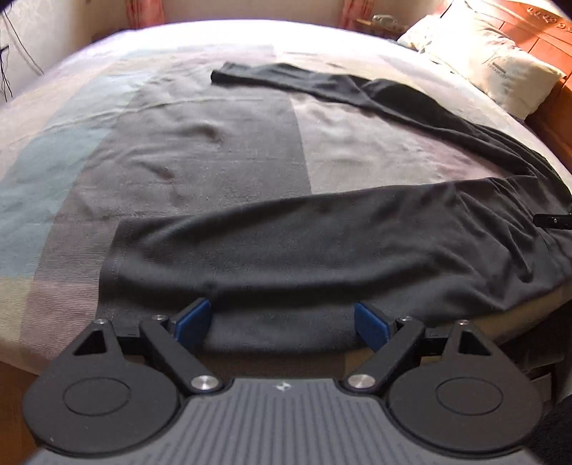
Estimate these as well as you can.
Which one's nearer, the spot at (337, 71) or the spot at (287, 327)?
Options: the spot at (337, 71) | the spot at (287, 327)
Answer:
the spot at (287, 327)
Please tell me the depth of the spot at (414, 32) as seen from the camera.
Options: 162 cm | 81 cm | 114 cm | 57 cm
Answer:
114 cm
Can you tell how much farther the camera is from the spot at (495, 267) than from the spot at (217, 295)?
Options: 8 cm | 4 cm | 11 cm | 5 cm
Answer:
4 cm
